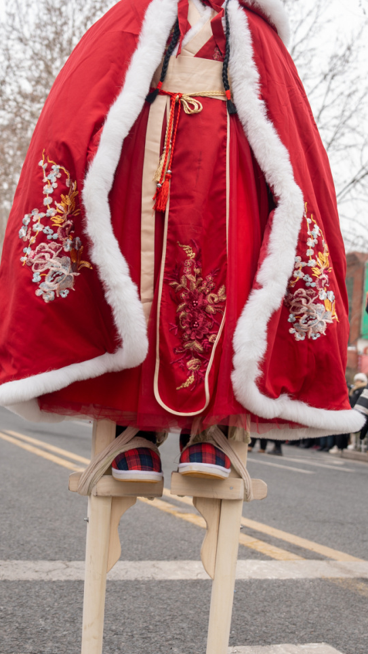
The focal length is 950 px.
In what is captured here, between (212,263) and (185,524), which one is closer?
(212,263)

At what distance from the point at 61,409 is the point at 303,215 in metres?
0.68

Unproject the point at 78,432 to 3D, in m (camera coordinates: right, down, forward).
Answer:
(-1.87, 1.86, 16.98)

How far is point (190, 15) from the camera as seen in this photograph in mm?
2244

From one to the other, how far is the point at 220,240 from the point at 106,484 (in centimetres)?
57

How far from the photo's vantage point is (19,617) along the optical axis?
125 inches

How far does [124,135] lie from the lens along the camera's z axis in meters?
2.00

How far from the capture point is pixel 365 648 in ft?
10.5

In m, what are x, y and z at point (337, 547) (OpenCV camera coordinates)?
(0.82, 1.18, 5.16)

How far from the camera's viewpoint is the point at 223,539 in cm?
200

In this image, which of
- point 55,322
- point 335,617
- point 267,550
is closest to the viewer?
point 55,322

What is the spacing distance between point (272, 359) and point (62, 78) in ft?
2.59

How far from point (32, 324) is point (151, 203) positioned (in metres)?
0.37

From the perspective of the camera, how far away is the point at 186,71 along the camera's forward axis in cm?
217

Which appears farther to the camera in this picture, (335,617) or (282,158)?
(335,617)

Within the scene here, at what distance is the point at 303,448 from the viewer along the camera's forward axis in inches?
753

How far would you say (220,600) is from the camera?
6.52ft

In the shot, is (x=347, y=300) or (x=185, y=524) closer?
(x=347, y=300)

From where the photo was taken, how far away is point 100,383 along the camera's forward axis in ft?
6.65

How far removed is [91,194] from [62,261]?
154mm

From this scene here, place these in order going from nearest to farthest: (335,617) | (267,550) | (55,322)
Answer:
(55,322)
(335,617)
(267,550)

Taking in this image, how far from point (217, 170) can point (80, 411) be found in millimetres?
603

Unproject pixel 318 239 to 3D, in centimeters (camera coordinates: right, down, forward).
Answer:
(31, -20, 214)
